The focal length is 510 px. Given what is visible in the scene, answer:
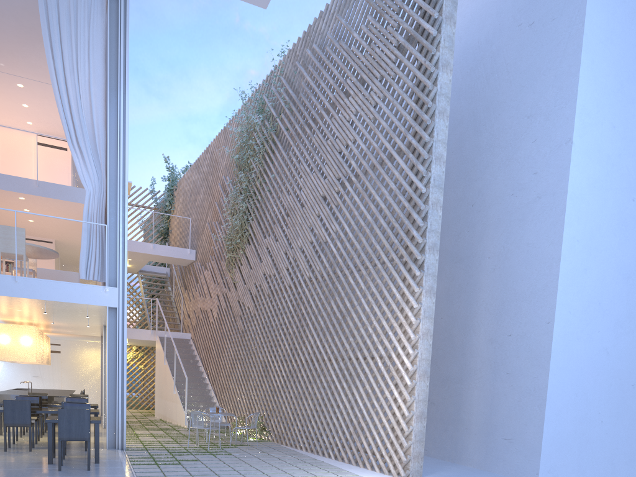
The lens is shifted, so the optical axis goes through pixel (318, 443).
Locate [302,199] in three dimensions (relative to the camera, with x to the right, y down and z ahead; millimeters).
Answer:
(-157, -2422, 5052)

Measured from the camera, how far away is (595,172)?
3735 millimetres

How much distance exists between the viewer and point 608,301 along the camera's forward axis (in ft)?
13.0

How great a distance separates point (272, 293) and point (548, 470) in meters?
3.58

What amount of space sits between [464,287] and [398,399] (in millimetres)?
1580

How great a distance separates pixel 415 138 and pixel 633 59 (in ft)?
5.67

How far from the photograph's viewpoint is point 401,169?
384 centimetres

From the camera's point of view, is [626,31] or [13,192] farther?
[13,192]

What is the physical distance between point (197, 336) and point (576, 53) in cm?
611

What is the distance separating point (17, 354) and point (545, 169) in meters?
5.64

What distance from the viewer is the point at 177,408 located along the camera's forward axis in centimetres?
710

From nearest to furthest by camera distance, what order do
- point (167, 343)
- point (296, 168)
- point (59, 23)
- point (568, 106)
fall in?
point (568, 106)
point (59, 23)
point (296, 168)
point (167, 343)

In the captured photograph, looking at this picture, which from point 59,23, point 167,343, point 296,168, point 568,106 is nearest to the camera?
point 568,106

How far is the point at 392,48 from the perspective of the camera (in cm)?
381

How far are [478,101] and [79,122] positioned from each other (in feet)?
11.2

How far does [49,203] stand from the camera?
19.1 ft

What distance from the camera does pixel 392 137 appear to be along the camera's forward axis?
3826 millimetres

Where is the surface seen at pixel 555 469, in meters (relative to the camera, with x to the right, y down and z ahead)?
(1.84, 0.20, 3.96)

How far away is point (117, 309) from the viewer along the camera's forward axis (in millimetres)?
4373

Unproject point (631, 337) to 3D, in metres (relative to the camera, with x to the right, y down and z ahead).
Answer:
(2.52, -0.86, 4.11)

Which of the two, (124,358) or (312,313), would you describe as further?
(312,313)

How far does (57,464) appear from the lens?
3.64 metres

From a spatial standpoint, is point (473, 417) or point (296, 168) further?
point (296, 168)
